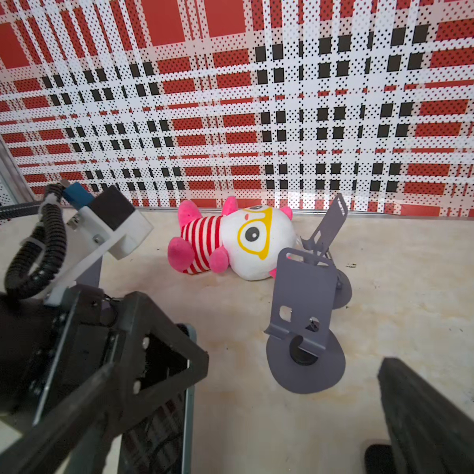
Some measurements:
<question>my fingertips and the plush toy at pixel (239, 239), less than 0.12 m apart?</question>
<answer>no</answer>
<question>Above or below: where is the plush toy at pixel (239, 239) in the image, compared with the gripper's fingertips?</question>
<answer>above</answer>
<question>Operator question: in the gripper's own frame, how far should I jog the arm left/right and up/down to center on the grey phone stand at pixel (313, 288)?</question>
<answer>right: 0.059 m and down: 0.065 m</answer>
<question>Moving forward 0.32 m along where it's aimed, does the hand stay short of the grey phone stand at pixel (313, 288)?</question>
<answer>no</answer>
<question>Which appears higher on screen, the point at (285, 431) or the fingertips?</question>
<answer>the fingertips</answer>
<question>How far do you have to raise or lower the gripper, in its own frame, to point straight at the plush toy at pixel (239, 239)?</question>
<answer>down: 0.087 m</answer>
